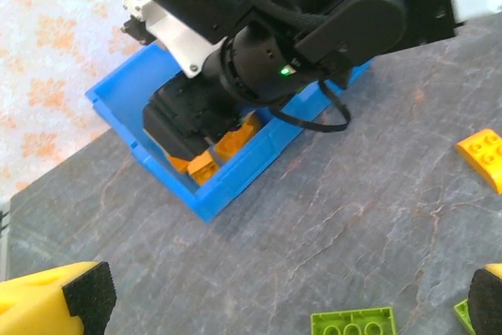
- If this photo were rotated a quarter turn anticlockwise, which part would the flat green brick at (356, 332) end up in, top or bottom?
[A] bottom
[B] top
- B
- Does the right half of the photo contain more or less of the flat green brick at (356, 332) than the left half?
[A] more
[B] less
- A
